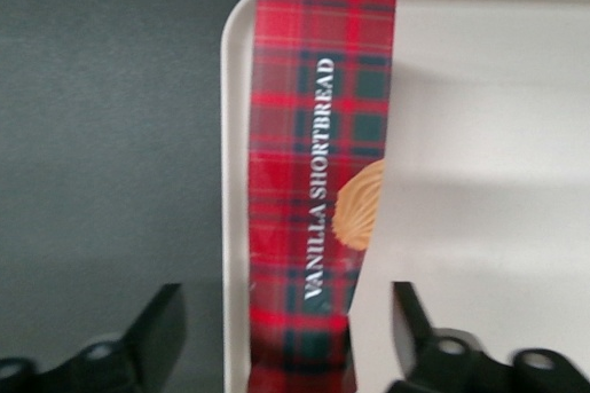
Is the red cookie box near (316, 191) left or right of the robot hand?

Should be right.

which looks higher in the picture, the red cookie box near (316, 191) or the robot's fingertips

The red cookie box near (316, 191) is higher in the picture.

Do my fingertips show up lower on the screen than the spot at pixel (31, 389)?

No.

